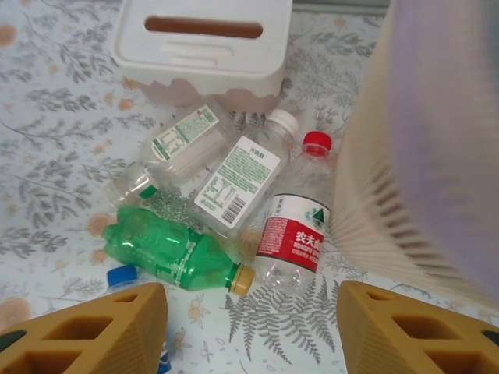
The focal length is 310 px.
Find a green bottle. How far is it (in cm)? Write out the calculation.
Pixel: (185, 259)
Endpoints: (108, 226), (250, 284)
Span in pixels = sqrt((250 - 108)^2 + (284 - 226)^2) = 153 px
Real span: about 15.8 cm
Distance = focal length * real span / span in pixels = 310 * 15.8 / 153 = 32.0 cm
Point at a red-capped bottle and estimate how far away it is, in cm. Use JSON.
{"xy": [286, 260], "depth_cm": 28.1}
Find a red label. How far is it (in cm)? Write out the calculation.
Pixel: (288, 241)
Endpoints: (263, 233), (320, 251)
Span in pixels = sqrt((320 - 263)^2 + (251 - 233)^2) = 60 px
Real span: about 5.7 cm
Distance = focal length * real span / span in pixels = 310 * 5.7 / 60 = 29.4 cm
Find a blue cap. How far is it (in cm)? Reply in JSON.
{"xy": [122, 274], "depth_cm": 32.1}
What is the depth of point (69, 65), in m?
0.435
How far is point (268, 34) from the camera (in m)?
0.324
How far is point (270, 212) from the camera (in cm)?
31.9
